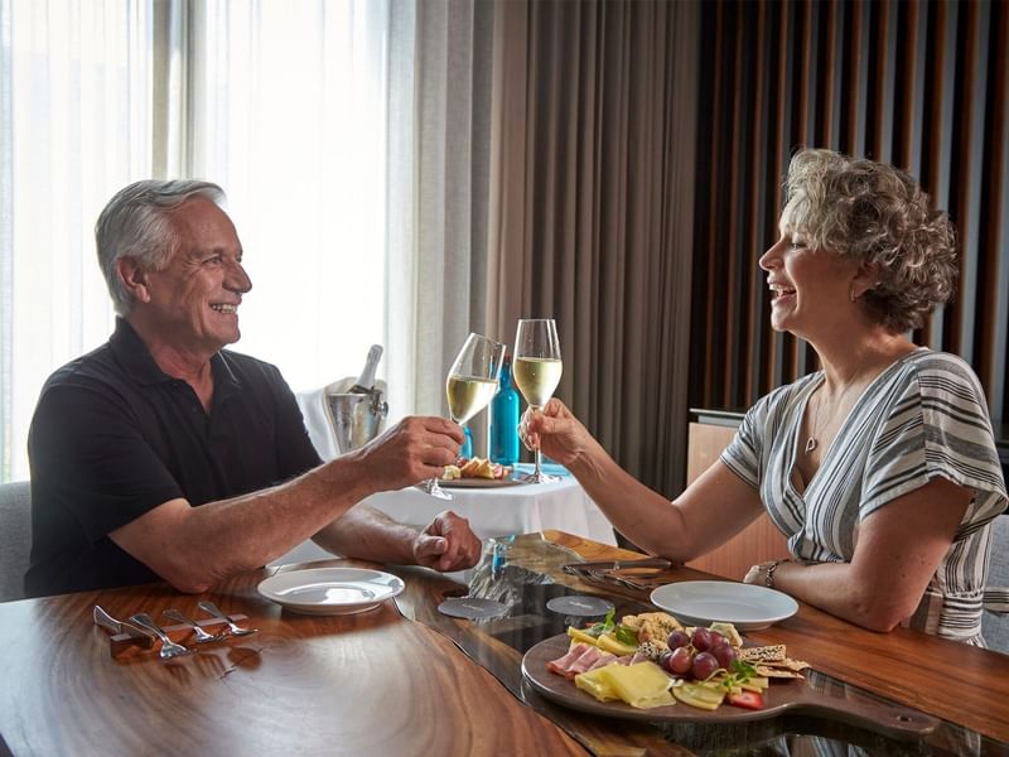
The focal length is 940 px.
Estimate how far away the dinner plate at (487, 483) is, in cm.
246.1
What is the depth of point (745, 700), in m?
0.89
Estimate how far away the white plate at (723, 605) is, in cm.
126.3
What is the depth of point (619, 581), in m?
1.39
